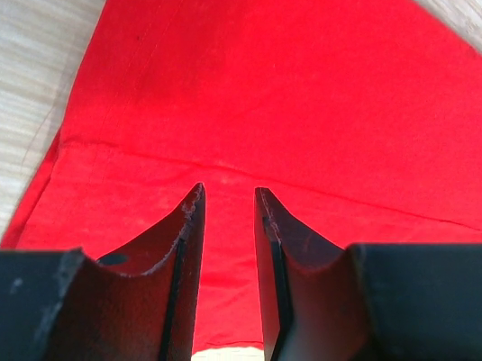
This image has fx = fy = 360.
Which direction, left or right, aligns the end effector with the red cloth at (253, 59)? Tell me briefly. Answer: Right, that's it.
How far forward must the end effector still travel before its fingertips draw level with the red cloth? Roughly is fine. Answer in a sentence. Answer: The red cloth is 54 millimeters ahead.
